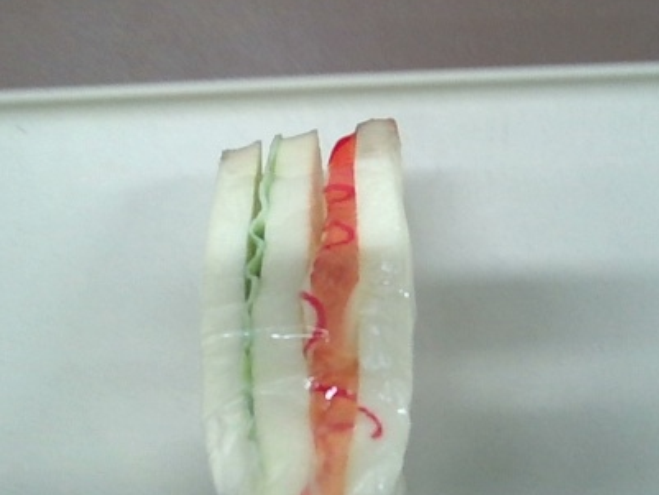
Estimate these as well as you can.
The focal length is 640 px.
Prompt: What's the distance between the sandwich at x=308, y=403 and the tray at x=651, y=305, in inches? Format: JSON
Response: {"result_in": 7.2}

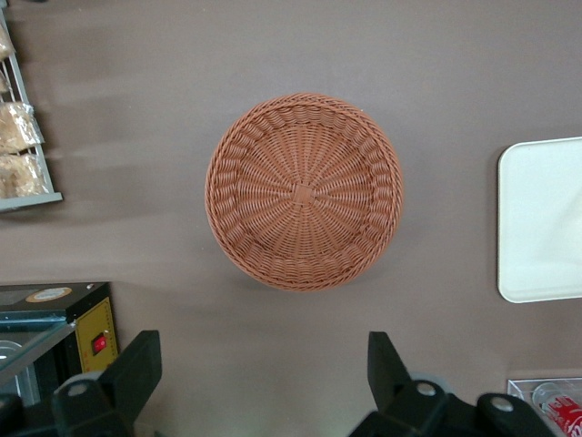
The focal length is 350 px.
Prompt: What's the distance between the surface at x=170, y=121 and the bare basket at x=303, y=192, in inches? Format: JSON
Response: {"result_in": 9.5}

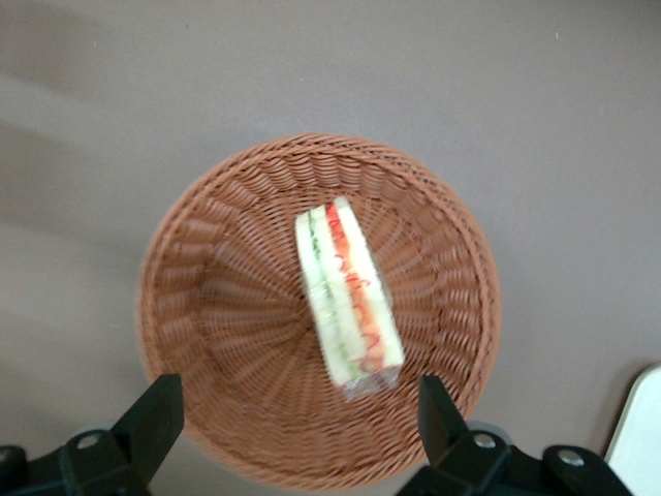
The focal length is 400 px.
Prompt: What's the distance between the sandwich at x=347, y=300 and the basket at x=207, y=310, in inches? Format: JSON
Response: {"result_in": 6.1}

